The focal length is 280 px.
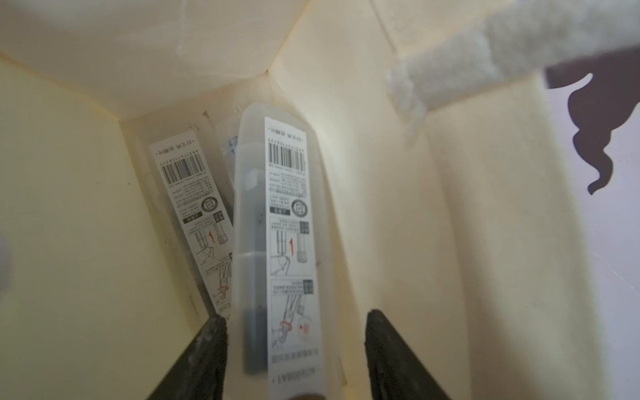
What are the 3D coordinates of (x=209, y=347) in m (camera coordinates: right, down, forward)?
(-0.033, 0.040, 0.082)

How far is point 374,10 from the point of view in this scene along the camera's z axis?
0.074 metres

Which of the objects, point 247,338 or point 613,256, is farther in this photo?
point 613,256

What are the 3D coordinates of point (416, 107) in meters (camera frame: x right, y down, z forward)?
(0.028, -0.025, 0.080)

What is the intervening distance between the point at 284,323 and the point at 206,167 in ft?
0.308

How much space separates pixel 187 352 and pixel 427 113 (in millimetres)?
91

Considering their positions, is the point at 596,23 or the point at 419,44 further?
the point at 419,44

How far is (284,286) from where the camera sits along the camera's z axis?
0.101 meters

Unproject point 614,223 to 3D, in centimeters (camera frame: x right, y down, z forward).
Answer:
(28.3, 1.9, 29.5)

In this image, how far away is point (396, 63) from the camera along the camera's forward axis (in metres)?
0.077

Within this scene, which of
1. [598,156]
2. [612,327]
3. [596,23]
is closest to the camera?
[596,23]

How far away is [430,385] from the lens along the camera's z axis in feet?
0.229

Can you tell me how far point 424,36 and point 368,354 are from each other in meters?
0.091

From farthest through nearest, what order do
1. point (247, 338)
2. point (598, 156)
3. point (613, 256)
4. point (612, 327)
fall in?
point (612, 327), point (613, 256), point (598, 156), point (247, 338)

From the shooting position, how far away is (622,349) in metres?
0.336

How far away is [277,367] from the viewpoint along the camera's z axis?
0.315ft

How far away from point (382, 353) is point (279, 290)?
0.037 metres

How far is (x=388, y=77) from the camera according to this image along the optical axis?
81 millimetres

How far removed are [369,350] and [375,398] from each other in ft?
0.042

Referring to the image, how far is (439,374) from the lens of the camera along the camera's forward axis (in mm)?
107

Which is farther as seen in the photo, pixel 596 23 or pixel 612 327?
pixel 612 327

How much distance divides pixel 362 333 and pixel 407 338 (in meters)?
0.026

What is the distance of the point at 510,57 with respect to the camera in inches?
2.28
